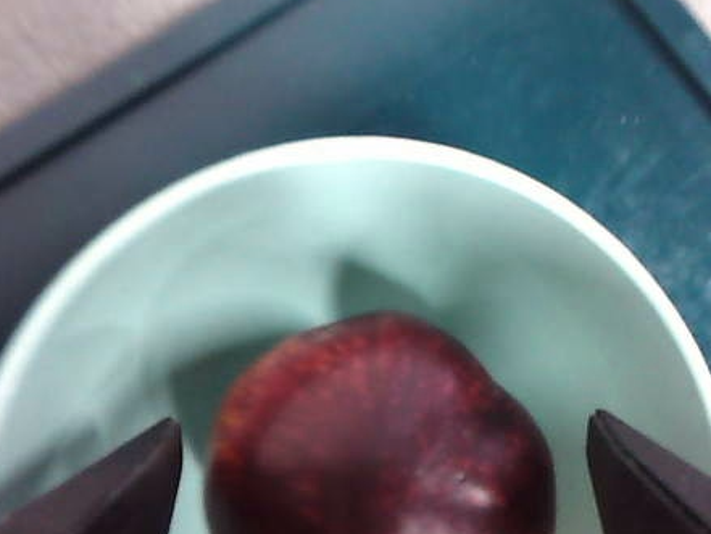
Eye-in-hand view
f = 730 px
In this picture, how far from the camera is the plum near (379, 481)? Roughly is fine. 0.10 m
In this picture, how far from the camera is pixel (113, 358)? Roughly is fine. 0.14 m
Could you work out the distance between pixel (537, 317) and the plum near (379, 481)? Roughly is fine. 0.06 m
Looking at this photo, what's the depth of pixel (144, 18)? Roughly is fine. 0.18 m
Pixel (329, 346) to pixel (144, 18), how far? Roughly is fine. 0.11 m
Check whether the distance from the camera to pixel (537, 317) is below 0.062 m. no
